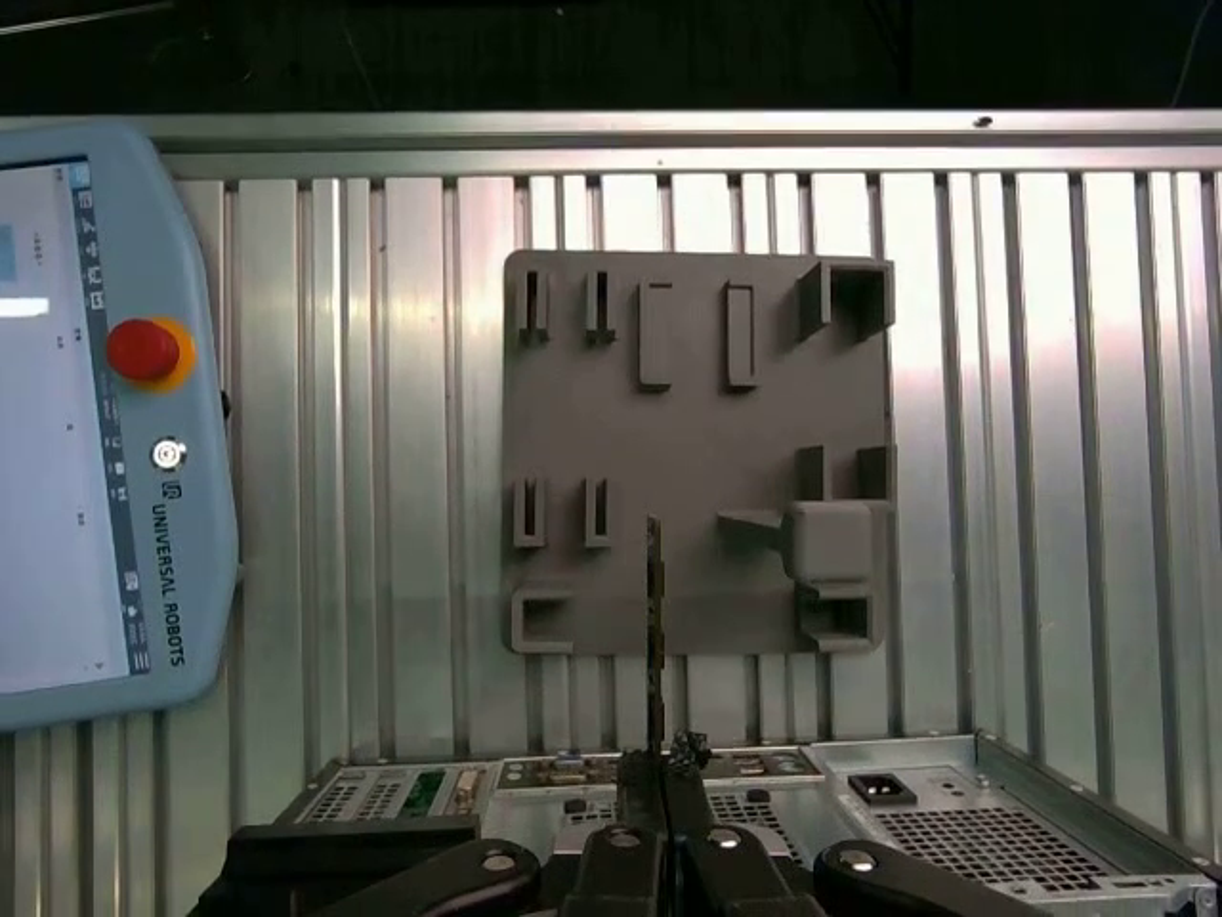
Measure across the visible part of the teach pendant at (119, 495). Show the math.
Actual span ≈ 29.2 cm
Edges: (119, 123), (119, 713)
Apparent span = 713 − 123 = 590 px
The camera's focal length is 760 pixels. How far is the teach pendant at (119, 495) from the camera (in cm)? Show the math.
Depth = focal length × actual span ÷ apparent span = 760 × 29.2 ÷ 590 = 37.6 cm
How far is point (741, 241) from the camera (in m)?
0.422
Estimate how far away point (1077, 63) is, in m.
1.269
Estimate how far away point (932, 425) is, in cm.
42.0
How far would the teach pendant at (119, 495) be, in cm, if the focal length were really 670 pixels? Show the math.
Depth = focal length × actual span ÷ apparent span = 670 × 29.2 ÷ 590 = 33.2 cm
